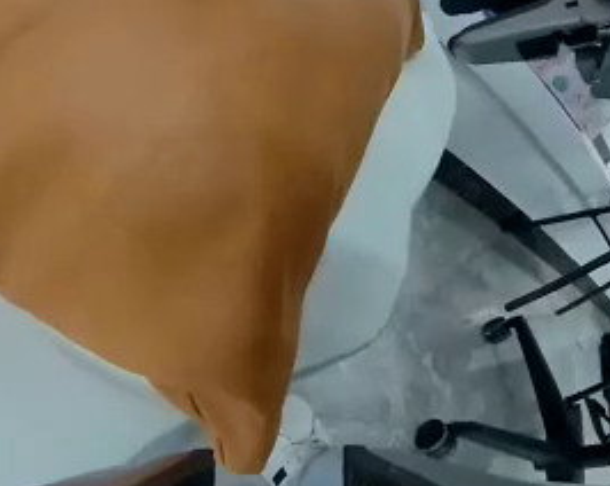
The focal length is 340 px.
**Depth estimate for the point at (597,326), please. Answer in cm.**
145.2 cm

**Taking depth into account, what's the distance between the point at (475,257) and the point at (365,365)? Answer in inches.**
22.4 in

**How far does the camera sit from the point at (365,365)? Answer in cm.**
54.7 cm

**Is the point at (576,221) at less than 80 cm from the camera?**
no

